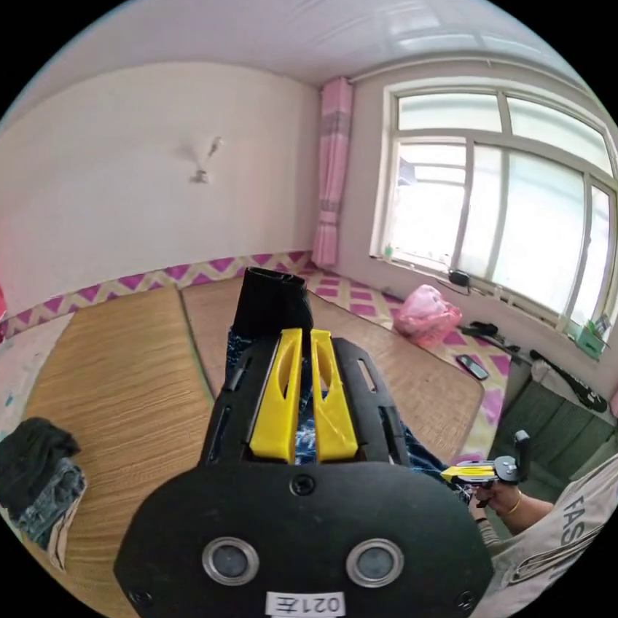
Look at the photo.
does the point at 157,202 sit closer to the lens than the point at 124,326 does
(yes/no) No.
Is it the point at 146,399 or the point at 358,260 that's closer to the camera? point at 146,399
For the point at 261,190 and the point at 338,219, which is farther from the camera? point at 338,219
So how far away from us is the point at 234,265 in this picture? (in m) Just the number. 1.65
